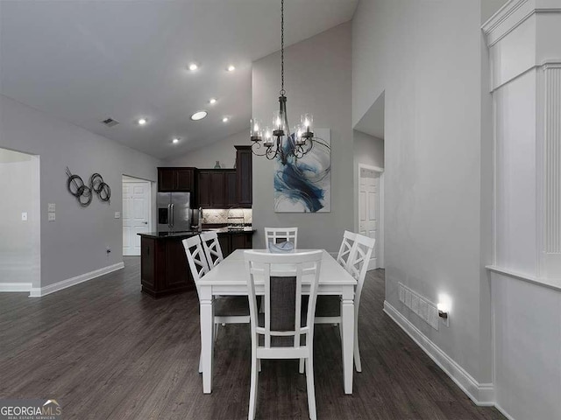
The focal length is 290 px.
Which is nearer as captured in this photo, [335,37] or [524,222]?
[524,222]

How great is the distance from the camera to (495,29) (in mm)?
1810

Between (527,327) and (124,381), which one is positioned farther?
(124,381)

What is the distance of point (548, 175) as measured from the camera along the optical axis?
5.17 feet

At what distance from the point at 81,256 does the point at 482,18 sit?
6102 mm

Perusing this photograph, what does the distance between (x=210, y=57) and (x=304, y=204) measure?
2.76 meters

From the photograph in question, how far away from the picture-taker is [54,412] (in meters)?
1.83

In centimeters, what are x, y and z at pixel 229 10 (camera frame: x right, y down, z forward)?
(-66, -259, 379)

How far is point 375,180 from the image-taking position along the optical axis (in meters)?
6.04

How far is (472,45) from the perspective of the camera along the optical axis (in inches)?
76.9

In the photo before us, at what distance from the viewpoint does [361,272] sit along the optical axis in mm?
2203

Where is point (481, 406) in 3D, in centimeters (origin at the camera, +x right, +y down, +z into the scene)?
(127, 124, 185)

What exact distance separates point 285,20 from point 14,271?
18.6ft

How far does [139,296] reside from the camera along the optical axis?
4.27 m

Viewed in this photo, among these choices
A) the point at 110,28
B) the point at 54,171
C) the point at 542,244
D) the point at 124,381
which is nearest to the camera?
the point at 542,244

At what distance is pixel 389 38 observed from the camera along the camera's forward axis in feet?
11.0

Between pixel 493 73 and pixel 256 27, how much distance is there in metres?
3.50

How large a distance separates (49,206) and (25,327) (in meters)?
2.00

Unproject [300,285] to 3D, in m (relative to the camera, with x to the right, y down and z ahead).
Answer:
(0.11, 0.44, 1.70)

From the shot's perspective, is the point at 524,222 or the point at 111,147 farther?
the point at 111,147

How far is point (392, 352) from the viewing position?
2.58 meters

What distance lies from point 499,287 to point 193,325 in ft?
9.16

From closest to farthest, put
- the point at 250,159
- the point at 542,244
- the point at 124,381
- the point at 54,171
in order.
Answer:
the point at 542,244
the point at 124,381
the point at 54,171
the point at 250,159
